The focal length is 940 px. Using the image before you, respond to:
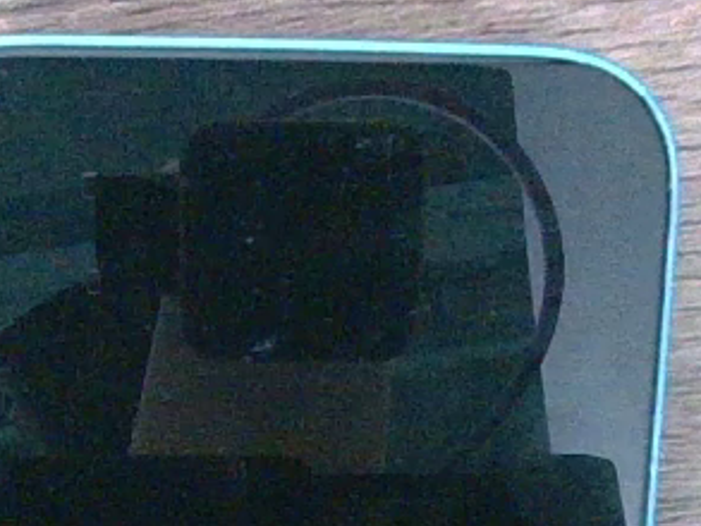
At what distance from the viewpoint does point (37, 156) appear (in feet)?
0.262

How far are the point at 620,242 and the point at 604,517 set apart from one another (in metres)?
0.025

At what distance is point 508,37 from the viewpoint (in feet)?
0.305

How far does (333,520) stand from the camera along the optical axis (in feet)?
0.270

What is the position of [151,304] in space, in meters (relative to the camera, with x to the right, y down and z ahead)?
(-0.017, 0.004, 0.081)

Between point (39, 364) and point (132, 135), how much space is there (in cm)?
2.2

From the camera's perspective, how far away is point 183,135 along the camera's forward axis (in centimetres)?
8.1

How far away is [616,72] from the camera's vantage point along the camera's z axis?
0.280 feet

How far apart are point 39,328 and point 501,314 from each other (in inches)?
1.60

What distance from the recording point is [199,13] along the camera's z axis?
0.304 ft

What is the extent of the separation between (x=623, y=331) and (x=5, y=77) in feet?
0.192

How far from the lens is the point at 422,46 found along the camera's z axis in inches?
3.30

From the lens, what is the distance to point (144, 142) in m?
0.081

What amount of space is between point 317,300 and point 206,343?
10 mm

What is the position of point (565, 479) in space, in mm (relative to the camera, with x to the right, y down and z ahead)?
(19, 20, 85)

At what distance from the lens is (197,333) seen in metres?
0.081

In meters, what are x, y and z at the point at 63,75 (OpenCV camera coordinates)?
(-0.025, -0.016, 0.080)

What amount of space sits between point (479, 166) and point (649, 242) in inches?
0.66
